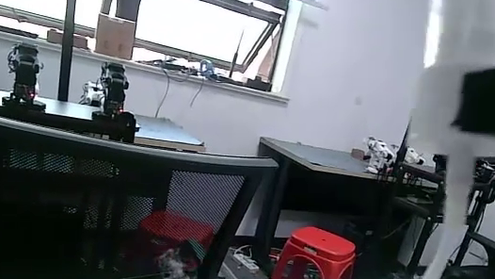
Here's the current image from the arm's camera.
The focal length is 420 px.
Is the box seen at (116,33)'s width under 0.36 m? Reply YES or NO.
YES
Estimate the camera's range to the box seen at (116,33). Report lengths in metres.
1.82 m
